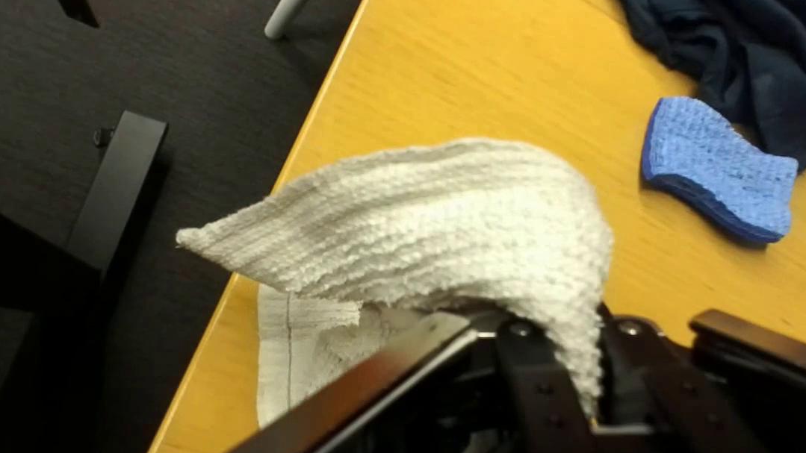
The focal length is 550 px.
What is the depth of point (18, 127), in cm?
86.5
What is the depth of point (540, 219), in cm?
15.4
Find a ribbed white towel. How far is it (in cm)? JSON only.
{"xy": [454, 220], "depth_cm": 15.2}
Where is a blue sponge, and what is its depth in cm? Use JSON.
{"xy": [718, 169], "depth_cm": 35.4}
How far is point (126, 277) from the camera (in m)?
0.89
